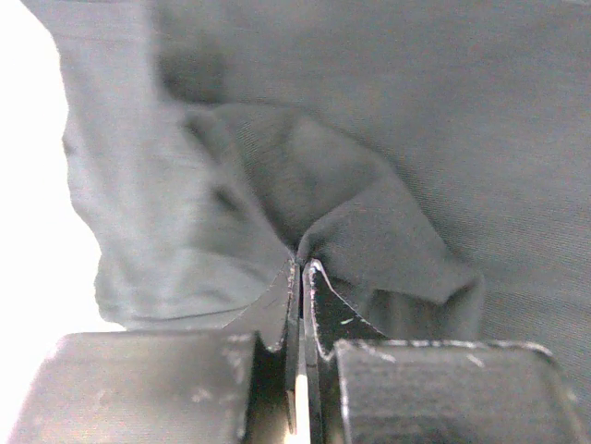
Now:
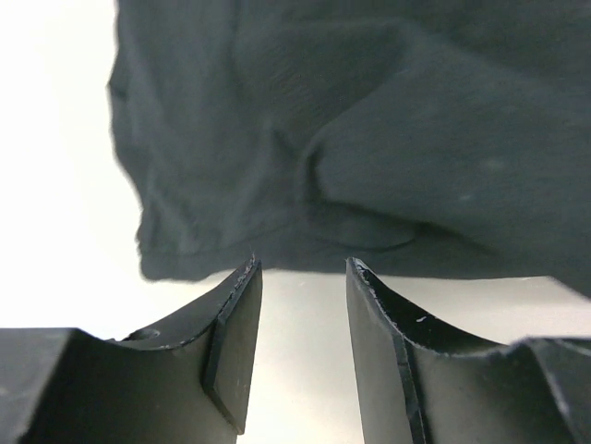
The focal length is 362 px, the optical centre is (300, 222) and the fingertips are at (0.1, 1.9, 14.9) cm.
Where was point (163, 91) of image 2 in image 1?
[104, 160]
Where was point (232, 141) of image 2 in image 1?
[162, 224]
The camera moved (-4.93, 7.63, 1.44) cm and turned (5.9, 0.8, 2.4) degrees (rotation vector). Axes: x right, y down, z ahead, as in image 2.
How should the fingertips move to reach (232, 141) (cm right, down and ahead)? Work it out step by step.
Match in image 1: (162, 224)
Lens distortion: small
Corrected for the turn = (162, 224) rotated by (-5.9, -0.8, -2.4) degrees = (156, 268)
Parallax in y = 268 − 141 = 127 px
Pixels from centre = 268 − 222 = 46 px
Depth = (focal length × move down − pixels from centre × move ahead) / parallax = (362 × 7.63 − 46 × 1.44) / 127 = (2762.06 − 66.24) / 127 = 2695.82 / 127 = 21.2 cm
Right of the camera = (x − centre x) × depth / focal length = (232 − 300) × 21.2 / 362 = -4.0 cm
Down from the camera = (y − centre y) × depth / focal length = (141 − 222) × 21.2 / 362 = -4.7 cm
From the fingertips = (right, down, depth) − fingertips = (-4.0, -4.7, 21.2) − (0.1, 1.9, 14.9) = (-4.1, -6.6, 6.3) cm
Between the fingers? no
